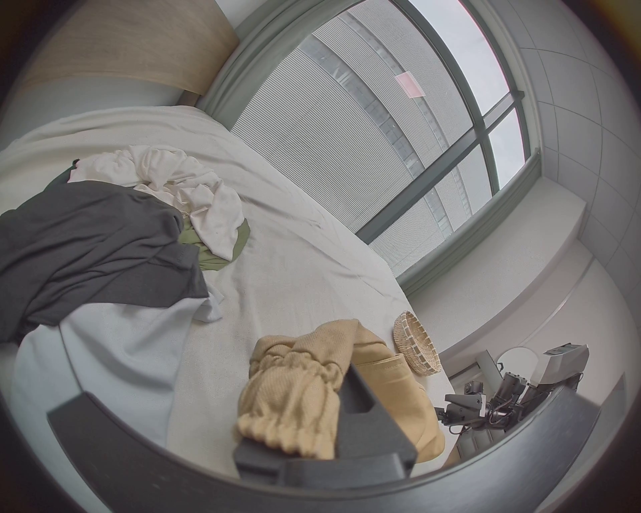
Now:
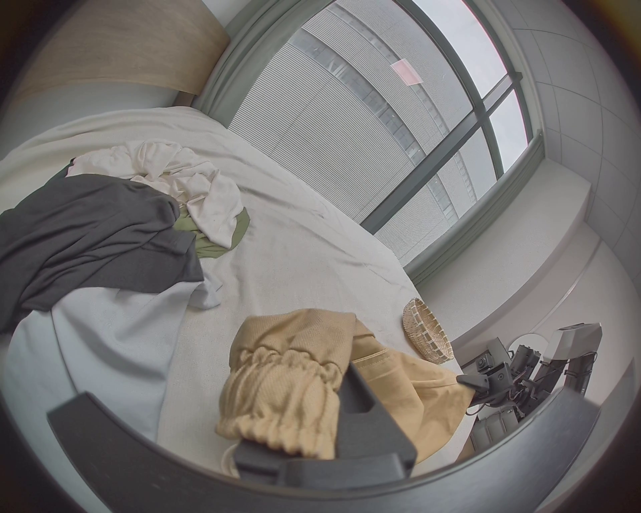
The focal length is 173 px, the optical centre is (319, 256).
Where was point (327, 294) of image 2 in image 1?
[322, 306]
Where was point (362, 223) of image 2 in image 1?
[357, 233]
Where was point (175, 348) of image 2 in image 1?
[180, 360]
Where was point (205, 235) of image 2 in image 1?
[208, 248]
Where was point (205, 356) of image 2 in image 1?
[209, 368]
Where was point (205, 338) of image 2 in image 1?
[208, 350]
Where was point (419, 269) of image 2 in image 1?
[411, 280]
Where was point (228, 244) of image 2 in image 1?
[229, 257]
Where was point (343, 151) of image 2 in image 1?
[343, 160]
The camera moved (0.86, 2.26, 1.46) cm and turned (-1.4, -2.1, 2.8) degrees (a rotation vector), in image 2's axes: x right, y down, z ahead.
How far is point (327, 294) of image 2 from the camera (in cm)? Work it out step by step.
In image 1: (322, 306)
Lens distortion: small
With the camera's turn undone = (322, 306) rotated by (1.4, 2.1, -2.8) degrees = (331, 301)
Disparity in y = 301 - 294 = 7 px, too small to triangulate
Depth by eye ≈ 39.2 cm
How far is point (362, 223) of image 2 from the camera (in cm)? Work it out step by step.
In image 1: (357, 233)
Lens distortion: small
With the camera's turn undone = (357, 233) rotated by (1.4, 2.1, -2.8) degrees = (363, 226)
Disparity in y = 226 - 223 = 3 px, too small to triangulate
Depth by eye ≈ 152.5 cm
